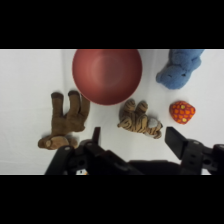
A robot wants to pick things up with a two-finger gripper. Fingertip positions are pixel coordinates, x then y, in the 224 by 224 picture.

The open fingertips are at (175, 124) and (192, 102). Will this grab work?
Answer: Yes

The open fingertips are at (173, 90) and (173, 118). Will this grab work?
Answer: No

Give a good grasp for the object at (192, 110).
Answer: [[179, 125], [182, 98]]

